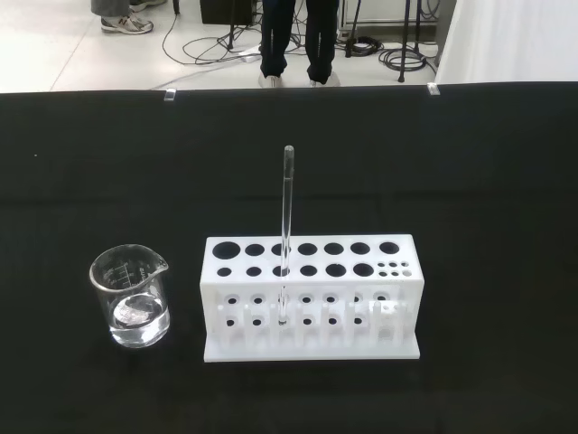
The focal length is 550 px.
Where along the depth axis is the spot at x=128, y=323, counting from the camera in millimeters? About 578mm
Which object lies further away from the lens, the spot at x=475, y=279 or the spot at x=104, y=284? The spot at x=475, y=279
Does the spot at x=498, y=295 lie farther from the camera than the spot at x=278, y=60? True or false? False
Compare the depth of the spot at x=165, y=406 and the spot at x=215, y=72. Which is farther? The spot at x=215, y=72
